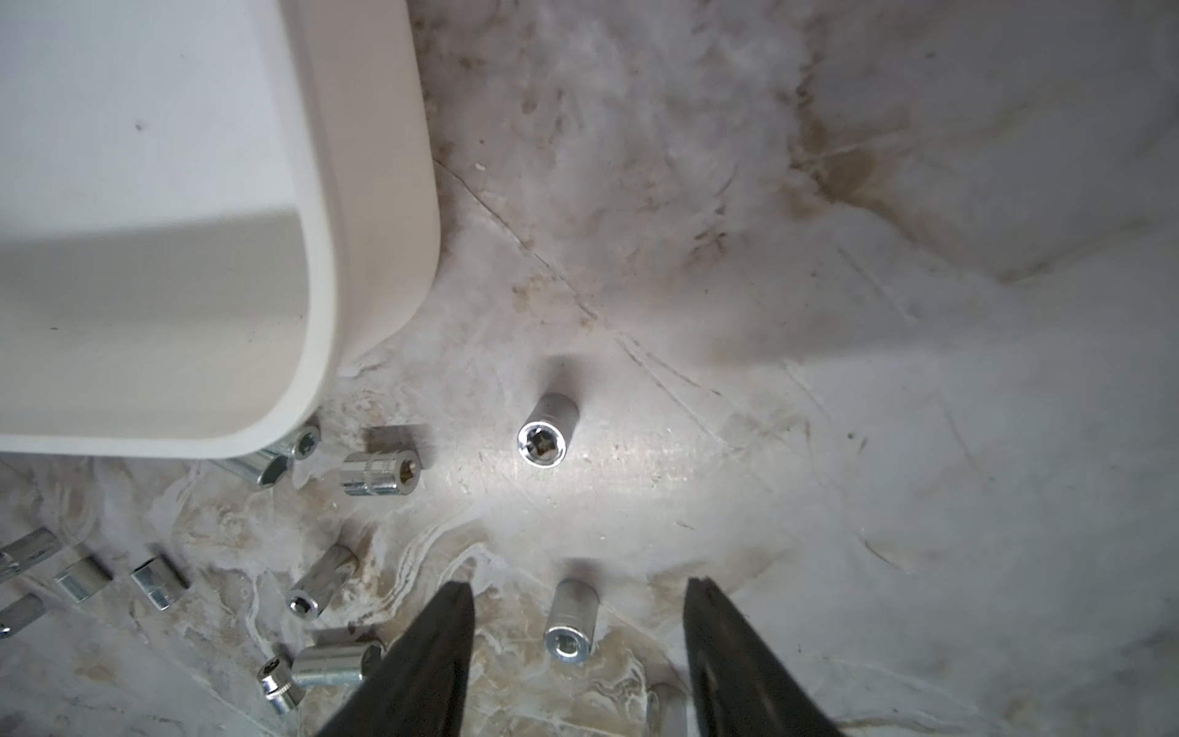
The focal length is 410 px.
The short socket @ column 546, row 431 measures 15 mm across.
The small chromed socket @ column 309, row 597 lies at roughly 177 mm from the camera.
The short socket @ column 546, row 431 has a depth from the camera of 135 mm.
